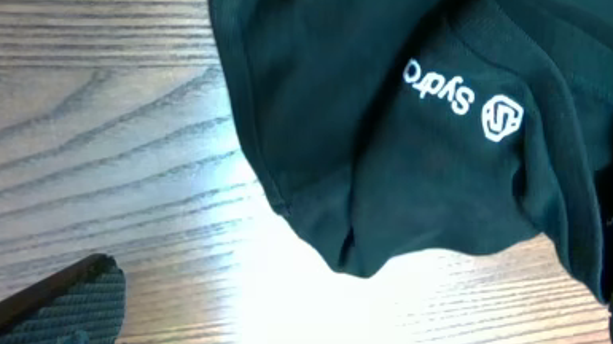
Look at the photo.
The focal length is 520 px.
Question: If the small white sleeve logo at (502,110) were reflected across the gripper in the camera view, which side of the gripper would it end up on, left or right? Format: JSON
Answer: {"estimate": "left"}

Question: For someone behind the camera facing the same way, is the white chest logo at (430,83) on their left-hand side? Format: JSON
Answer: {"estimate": "no"}

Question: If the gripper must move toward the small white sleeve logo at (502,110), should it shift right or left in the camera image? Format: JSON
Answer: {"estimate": "right"}

